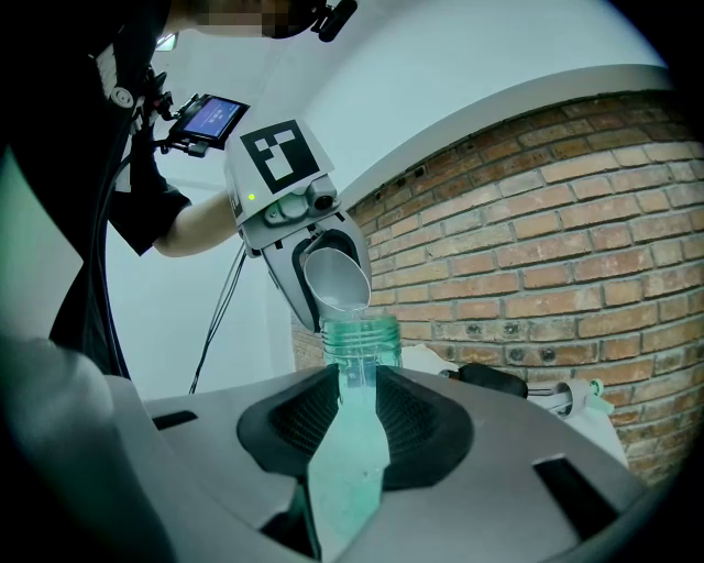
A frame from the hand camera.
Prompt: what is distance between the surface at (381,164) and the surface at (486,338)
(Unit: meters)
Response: It comes to 0.580 m.

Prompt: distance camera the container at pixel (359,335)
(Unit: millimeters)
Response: Maybe 112 mm.

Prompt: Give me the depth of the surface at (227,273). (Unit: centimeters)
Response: Its depth is about 118.7 cm.

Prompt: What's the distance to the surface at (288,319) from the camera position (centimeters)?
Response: 137.8 cm.

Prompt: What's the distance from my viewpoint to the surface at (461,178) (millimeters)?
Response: It's roughly 387 mm from the lens.

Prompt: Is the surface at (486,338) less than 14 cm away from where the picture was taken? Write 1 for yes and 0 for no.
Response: 0

